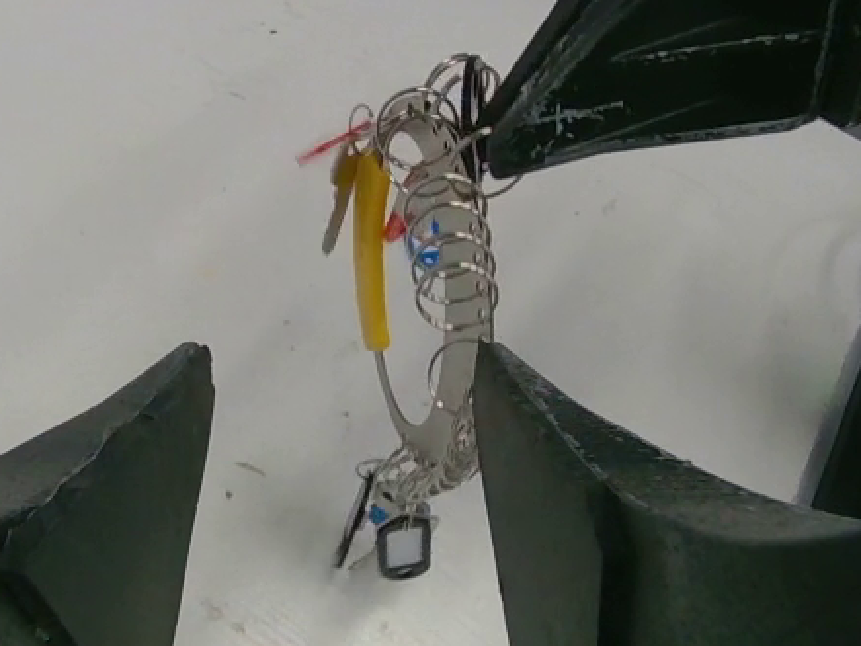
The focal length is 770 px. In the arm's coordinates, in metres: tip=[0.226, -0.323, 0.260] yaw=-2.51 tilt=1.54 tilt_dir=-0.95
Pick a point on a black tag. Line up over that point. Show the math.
Black tag: at (356, 520)
Spot straight below the gripper: (280, 634)
Offset right in the picture ≈ 0.033 m
Offset up in the picture ≈ 0.052 m
Picture right, in the arm's axes = (cos(yaw), sin(yaw)) = (cos(-2.51), sin(-2.51)) = (-0.807, -0.590)
Picture up, in the arm's axes = (-sin(yaw), cos(yaw)) = (0.590, -0.807)
Move = offset right * picture right + offset up * picture up = 0.033 * (-0.807, -0.590) + 0.052 * (0.590, -0.807) = (0.004, -0.061) m
New position = tip + move = (0.226, -0.323) + (0.004, -0.061) = (0.230, -0.384) m
Length of the move = sqrt(0.004^2 + (-0.061)^2) = 0.061 m
Lined up before moving (within 0.02 m)? 0.061 >= 0.02, so no
